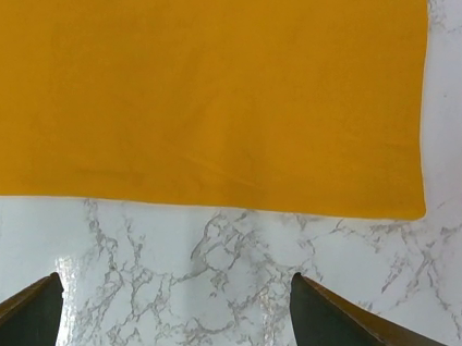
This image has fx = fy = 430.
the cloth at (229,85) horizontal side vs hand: right
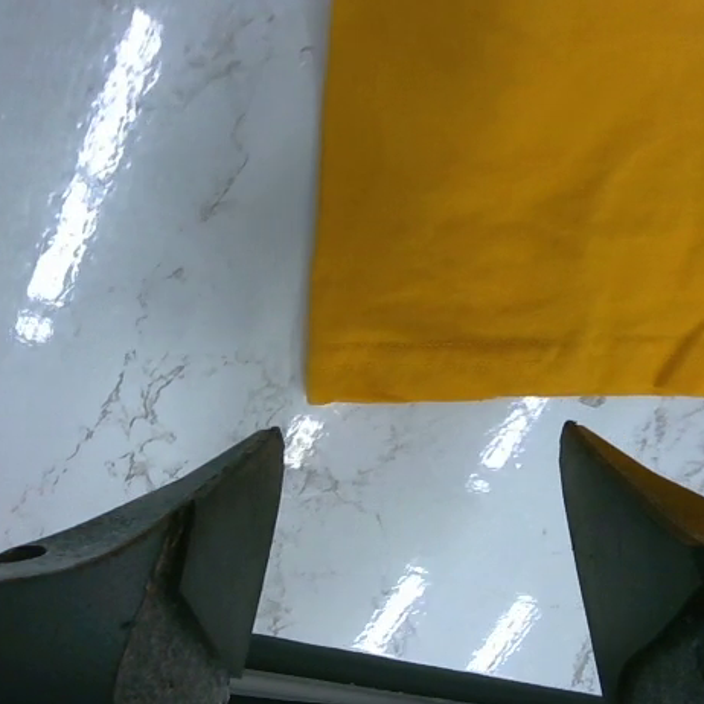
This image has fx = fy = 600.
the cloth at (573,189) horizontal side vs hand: right
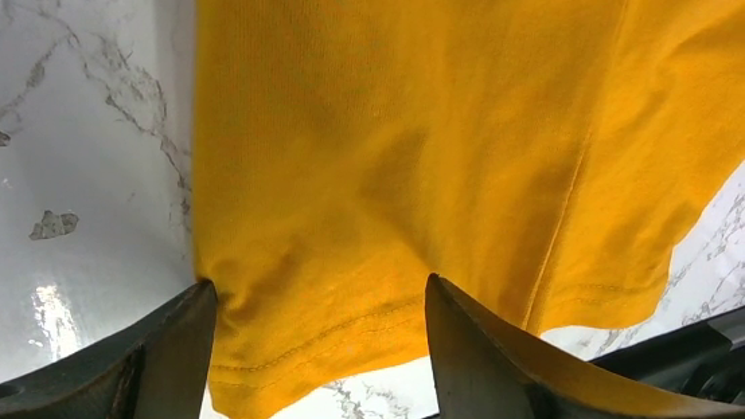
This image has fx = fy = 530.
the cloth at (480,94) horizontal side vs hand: right
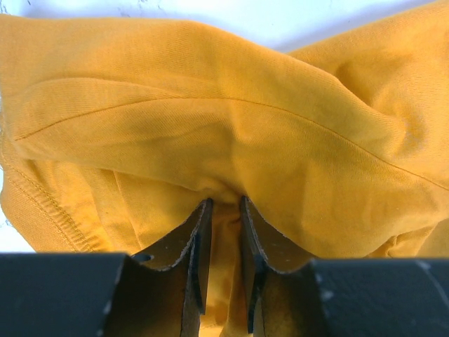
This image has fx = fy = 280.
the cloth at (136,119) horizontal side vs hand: left
